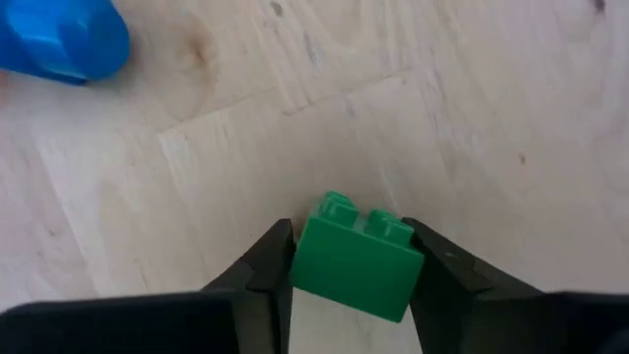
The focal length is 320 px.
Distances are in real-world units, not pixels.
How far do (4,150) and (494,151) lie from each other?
0.18 m

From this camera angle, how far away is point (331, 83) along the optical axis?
10.5cm

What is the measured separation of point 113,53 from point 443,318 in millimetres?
119

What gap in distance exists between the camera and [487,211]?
10.2 cm

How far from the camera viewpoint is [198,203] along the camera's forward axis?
0.378 feet

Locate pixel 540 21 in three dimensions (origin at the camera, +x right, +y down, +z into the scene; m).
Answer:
(0.067, -0.048, 0.095)

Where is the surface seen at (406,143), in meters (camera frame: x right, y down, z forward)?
(0.029, -0.012, 0.104)

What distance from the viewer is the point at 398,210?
106 millimetres

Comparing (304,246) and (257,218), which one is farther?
(257,218)

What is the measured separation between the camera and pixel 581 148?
0.318 ft

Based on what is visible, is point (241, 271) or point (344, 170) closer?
point (241, 271)

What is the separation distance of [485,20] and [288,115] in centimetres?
6.8

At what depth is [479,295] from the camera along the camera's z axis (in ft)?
0.20

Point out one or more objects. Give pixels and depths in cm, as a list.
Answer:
- blue brick (60,41): 8.5 cm
- small green brick (355,258): 7.5 cm

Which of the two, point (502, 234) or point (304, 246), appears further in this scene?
point (502, 234)

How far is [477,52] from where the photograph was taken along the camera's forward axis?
9.8 centimetres

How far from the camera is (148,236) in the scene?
0.12 m

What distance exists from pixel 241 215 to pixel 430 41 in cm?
8.5
